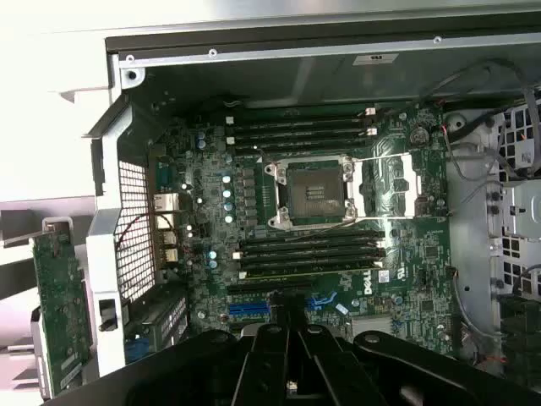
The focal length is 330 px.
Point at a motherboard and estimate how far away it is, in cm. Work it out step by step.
Location: (318, 202)
Edge pixels: (159, 236), (448, 227)
Apparent size = √((448 - 159)² + (236 - 227)²) = 289 px
True size ≈ 30.2 cm
Distance = focal length · true size / apparent size = 330 · 30.2 / 289 = 34.5 cm
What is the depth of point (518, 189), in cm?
27.4
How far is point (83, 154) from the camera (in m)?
0.364
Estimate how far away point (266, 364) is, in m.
0.083
